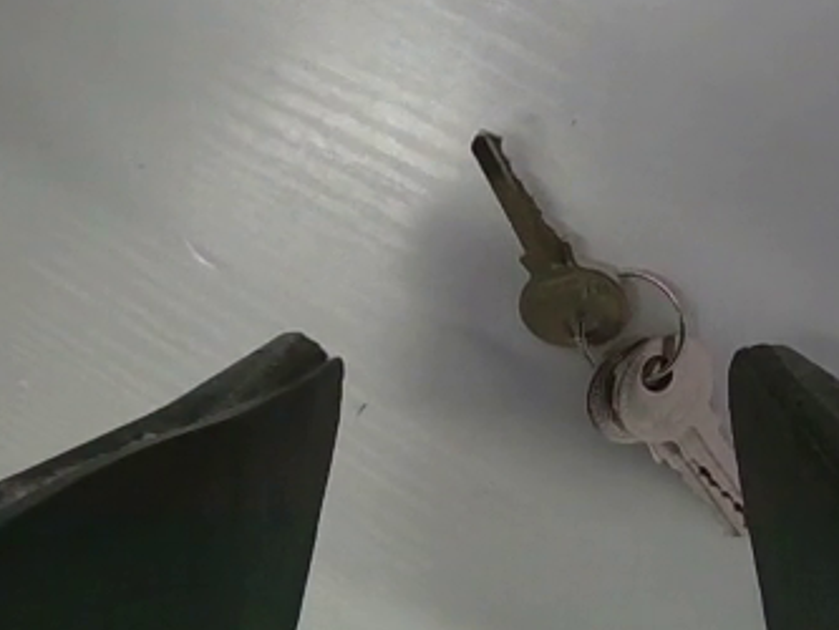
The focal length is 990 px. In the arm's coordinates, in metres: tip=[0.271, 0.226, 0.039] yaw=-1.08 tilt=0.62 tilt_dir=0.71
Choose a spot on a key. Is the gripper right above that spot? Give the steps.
Key: at (570, 298)
Where the gripper would land: (552, 306)
Error right in the picture: about 0.003 m
Error up in the picture: about 0.002 m
Picture right, in the arm's axes = (cos(yaw), sin(yaw)) = (cos(-1.08), sin(-1.08)) = (0.471, -0.882)
Picture up, in the arm's axes = (-sin(yaw), cos(yaw)) = (0.882, 0.471)
Move = error right * picture right + error up * picture up = 0.003 * (0.471, -0.882) + 0.002 * (0.882, 0.471) = (0.003, -0.002) m
Goal = tip + move = (0.271, 0.226) + (0.003, -0.002) = (0.274, 0.224) m
Length of the move = sqrt(0.003^2 + (-0.002)^2) = 0.004 m
Lined up (within 0.02 m)? 0.004 < 0.02, so yes
